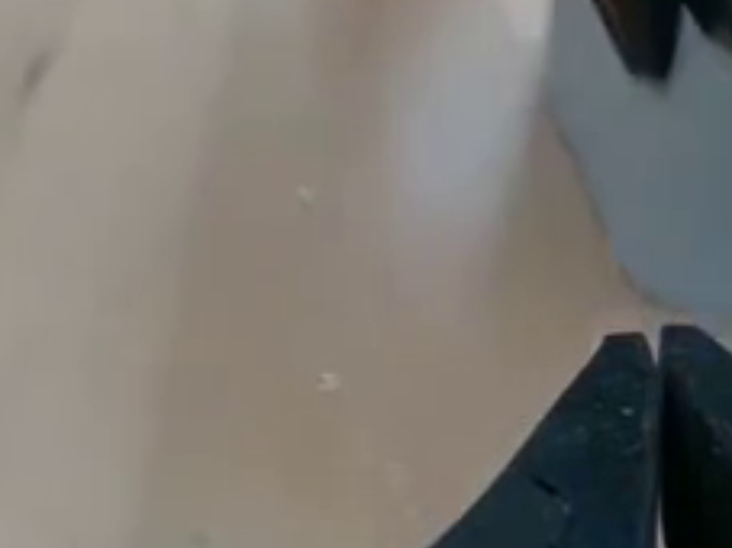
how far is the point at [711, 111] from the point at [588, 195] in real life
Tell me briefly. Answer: Around 7.0cm.
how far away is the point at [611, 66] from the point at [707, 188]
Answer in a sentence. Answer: My estimate is 4.8cm.
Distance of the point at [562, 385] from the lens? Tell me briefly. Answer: Depth: 25.2cm.
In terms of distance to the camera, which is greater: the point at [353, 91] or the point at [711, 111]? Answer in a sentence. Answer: The farther one is the point at [353, 91].
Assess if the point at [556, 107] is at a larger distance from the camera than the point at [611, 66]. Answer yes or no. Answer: Yes
